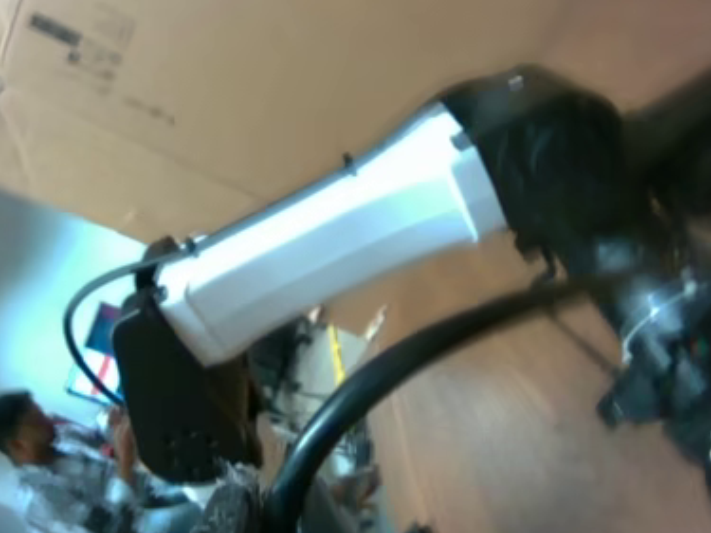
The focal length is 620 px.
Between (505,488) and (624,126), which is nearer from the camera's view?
(624,126)

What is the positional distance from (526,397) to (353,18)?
1.846ft

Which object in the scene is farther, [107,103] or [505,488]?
[107,103]

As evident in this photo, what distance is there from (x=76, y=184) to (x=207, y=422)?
0.68 meters

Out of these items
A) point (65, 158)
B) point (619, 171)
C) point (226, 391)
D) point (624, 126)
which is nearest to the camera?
point (619, 171)

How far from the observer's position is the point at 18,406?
2151 mm

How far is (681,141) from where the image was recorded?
1.025 ft

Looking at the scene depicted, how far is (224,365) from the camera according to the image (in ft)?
1.18

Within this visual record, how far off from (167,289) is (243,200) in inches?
24.67

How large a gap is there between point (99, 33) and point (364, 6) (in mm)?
369

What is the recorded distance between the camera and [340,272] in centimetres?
32.6

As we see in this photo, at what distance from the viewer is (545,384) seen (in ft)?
1.97

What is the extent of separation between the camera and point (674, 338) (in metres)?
0.28

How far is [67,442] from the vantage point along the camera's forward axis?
225.9cm

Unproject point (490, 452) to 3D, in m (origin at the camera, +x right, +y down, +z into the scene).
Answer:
(0.133, 0.186, 0.629)

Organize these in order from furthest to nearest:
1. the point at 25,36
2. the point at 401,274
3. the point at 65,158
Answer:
1. the point at 401,274
2. the point at 65,158
3. the point at 25,36

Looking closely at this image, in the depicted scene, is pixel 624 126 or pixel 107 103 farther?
pixel 107 103

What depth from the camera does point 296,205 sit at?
0.33 meters

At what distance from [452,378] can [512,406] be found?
0.13 metres

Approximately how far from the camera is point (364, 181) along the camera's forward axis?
318 mm

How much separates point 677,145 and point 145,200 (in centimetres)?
76.8

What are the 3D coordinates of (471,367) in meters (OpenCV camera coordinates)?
(0.131, 0.116, 0.726)

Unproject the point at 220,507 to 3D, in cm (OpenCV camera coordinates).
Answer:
(-1.7, 3.1, 7.6)
